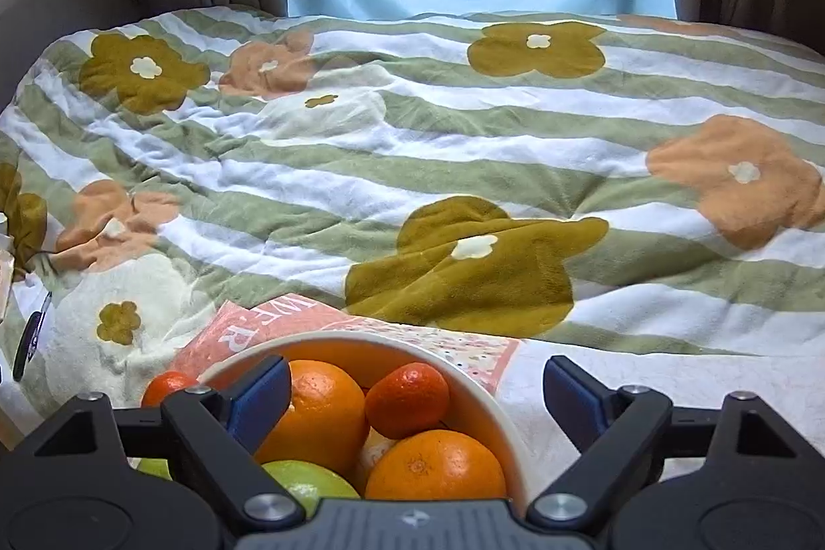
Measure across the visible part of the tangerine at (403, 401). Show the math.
True span ≈ 3.9 cm
Edge pixels: (365, 414), (449, 387)
Span in pixels = √((449 − 365)² + (414 − 387)²) = 88 px
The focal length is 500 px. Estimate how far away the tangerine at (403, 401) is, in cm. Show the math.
Depth = focal length × true span ÷ span in pixels = 500 × 3.9 ÷ 88 = 22.2 cm
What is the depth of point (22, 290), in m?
0.66
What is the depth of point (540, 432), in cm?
22.7
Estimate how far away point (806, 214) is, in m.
0.52
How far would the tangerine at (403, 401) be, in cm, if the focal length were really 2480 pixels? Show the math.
Depth = focal length × true span ÷ span in pixels = 2480 × 3.9 ÷ 88 = 109.9 cm
